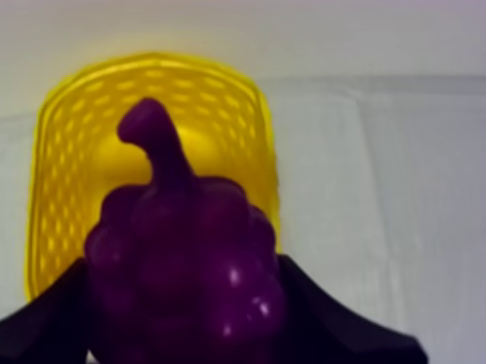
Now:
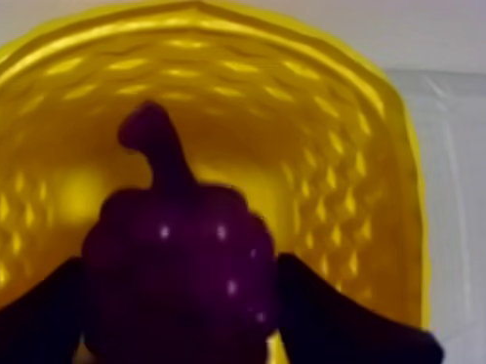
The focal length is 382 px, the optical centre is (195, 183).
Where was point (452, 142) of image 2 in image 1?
[361, 129]
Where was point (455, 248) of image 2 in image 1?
[363, 201]
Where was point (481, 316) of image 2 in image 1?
[394, 254]
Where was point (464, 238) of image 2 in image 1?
[371, 195]
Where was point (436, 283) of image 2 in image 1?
[348, 224]
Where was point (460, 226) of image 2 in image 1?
[367, 186]
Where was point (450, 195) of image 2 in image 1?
[358, 165]
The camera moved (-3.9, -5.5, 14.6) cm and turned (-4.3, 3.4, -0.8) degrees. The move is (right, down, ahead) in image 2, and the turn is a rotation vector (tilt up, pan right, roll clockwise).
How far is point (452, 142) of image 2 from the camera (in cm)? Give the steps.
Same point in image 1: (361, 129)
Lens distortion: too large to triangulate
Depth ≈ 24.3 cm
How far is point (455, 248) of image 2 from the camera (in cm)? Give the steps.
Same point in image 1: (363, 201)
Lens distortion: too large to triangulate
Depth ≈ 22.8 cm
